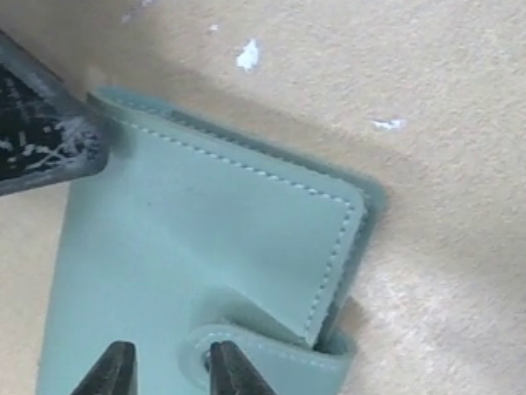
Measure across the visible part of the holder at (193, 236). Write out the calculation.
Actual size ≈ 8.3 cm
Opposite edges: (54, 273), (351, 349)
Size in pixels = √((351 - 54)² + (349 - 273)²) = 307 px
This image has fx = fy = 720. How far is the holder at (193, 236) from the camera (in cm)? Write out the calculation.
Depth = focal length × actual size / size in pixels = 720 × 8.3 / 307 = 19.5 cm
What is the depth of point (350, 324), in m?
0.189
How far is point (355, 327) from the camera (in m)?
0.189
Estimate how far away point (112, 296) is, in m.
0.196
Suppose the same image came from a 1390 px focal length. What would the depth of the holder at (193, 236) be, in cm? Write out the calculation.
Depth = focal length × actual size / size in pixels = 1390 × 8.3 / 307 = 37.6 cm
